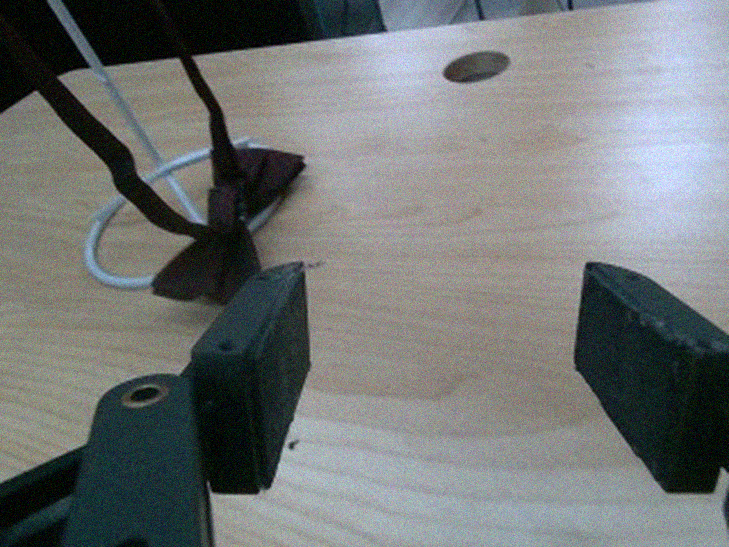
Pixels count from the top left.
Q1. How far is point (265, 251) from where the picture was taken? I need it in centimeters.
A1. 27.9 cm.

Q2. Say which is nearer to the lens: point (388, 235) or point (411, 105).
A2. Point (388, 235).

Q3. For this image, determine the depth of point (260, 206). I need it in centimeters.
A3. 29.7 cm.

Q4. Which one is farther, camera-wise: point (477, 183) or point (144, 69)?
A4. Point (144, 69).

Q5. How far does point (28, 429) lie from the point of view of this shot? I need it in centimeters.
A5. 23.8 cm.

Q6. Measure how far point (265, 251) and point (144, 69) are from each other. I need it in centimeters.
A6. 40.9 cm.

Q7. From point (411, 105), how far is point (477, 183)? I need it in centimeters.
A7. 10.8 cm.

